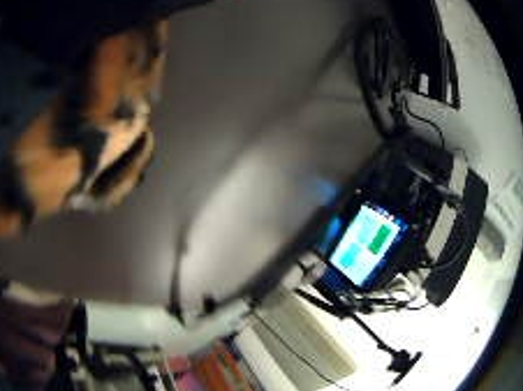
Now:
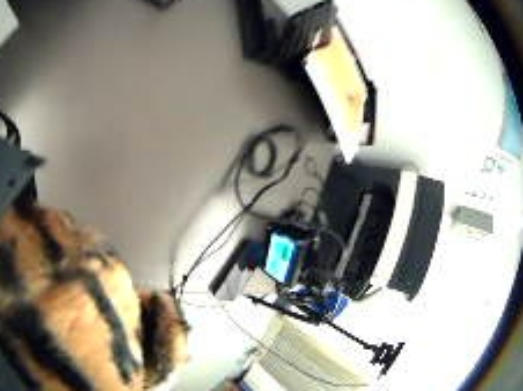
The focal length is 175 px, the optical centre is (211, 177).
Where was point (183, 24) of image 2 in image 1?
out of view
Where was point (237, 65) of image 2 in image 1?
out of view
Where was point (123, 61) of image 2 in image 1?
out of view
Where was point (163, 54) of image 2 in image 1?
out of view
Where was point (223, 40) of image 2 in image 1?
out of view
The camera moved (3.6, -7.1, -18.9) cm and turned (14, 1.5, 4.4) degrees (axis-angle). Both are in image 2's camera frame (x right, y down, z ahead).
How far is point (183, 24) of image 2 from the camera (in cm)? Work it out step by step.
In image 1: out of view, so can't triangulate
Estimated depth ≈ 23.4 cm
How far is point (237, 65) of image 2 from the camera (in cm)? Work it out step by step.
In image 1: out of view, so can't triangulate
Estimated depth ≈ 29.4 cm
